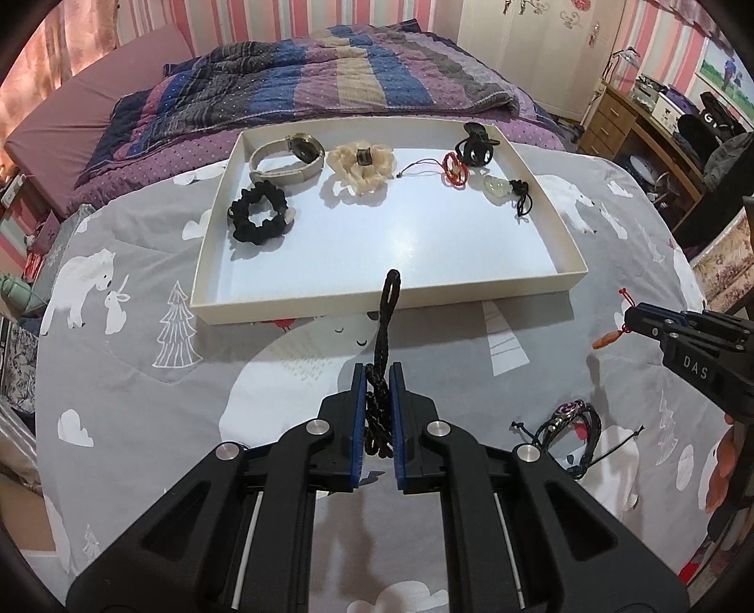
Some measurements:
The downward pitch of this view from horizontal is 64 degrees.
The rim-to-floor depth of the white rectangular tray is 1.2 in.
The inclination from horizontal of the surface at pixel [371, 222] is 1 degree.
